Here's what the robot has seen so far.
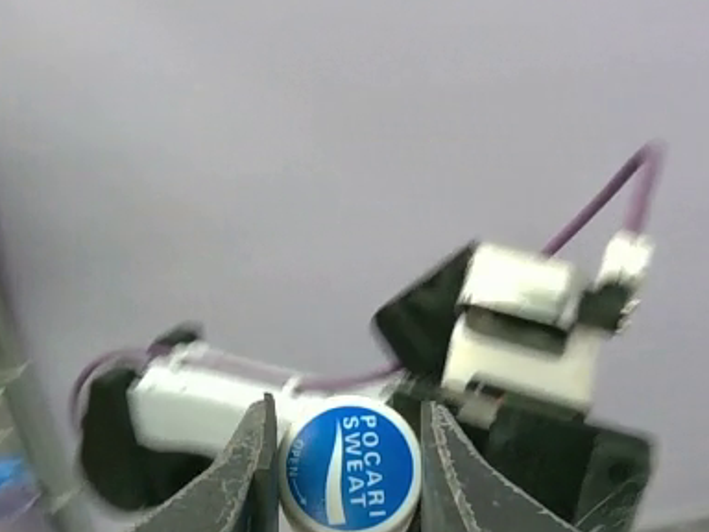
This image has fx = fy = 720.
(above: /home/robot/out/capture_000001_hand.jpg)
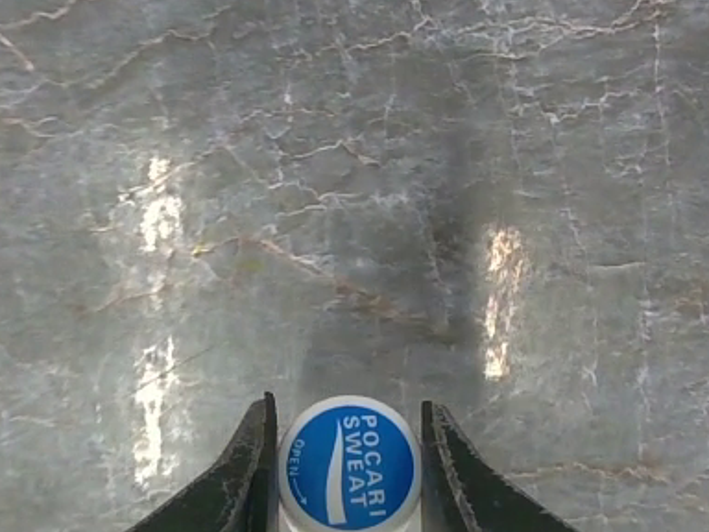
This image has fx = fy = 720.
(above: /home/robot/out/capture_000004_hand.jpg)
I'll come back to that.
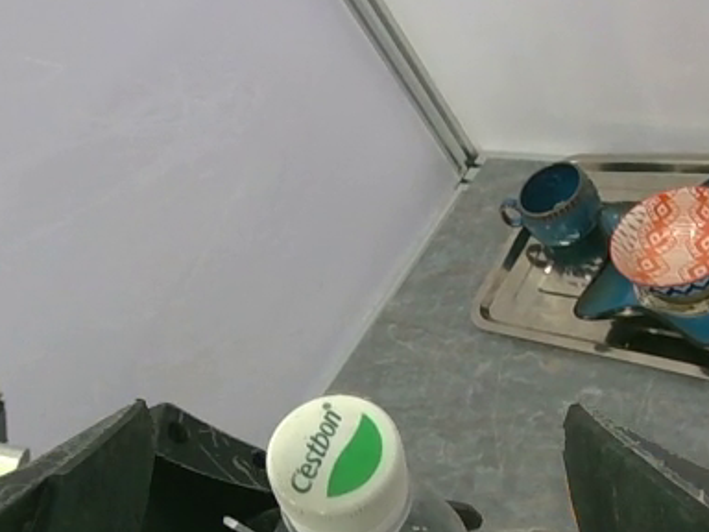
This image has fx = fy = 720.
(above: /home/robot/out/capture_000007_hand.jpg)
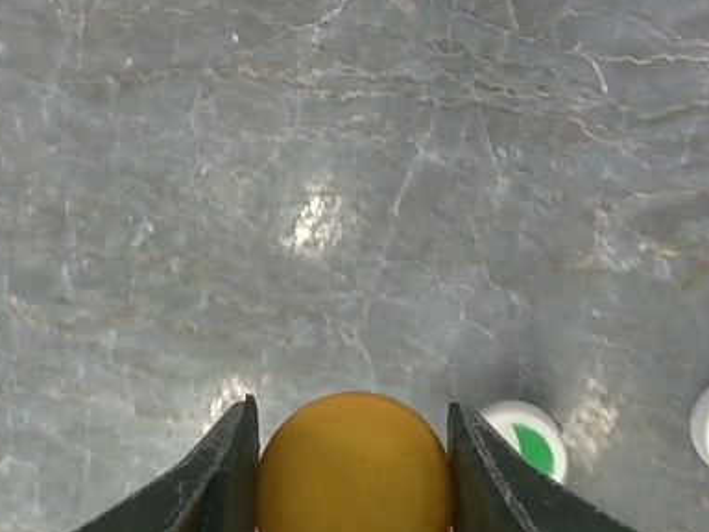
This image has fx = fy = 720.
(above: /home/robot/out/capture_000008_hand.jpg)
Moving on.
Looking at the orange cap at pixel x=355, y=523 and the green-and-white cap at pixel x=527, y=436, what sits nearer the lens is the orange cap.
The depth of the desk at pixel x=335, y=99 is 241mm.
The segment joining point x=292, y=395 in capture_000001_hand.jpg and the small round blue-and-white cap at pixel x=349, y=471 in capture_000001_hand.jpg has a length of 328mm.
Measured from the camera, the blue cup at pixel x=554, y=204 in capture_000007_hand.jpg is 818mm away.
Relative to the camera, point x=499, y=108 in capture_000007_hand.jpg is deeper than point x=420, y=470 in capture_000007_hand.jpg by 213mm.
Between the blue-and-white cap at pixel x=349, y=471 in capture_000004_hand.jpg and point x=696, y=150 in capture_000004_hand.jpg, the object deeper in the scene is point x=696, y=150 in capture_000004_hand.jpg.
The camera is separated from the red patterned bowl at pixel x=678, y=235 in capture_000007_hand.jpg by 694mm.
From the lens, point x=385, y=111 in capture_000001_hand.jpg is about 782mm away.
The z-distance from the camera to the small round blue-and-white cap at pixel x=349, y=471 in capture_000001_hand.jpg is 136mm.
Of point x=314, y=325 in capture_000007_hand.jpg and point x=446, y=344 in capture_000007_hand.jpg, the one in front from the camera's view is point x=446, y=344 in capture_000007_hand.jpg.
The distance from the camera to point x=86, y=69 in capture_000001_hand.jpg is 740mm.
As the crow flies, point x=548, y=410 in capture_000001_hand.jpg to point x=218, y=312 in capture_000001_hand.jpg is 595mm.
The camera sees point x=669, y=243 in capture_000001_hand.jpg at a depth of 860mm.
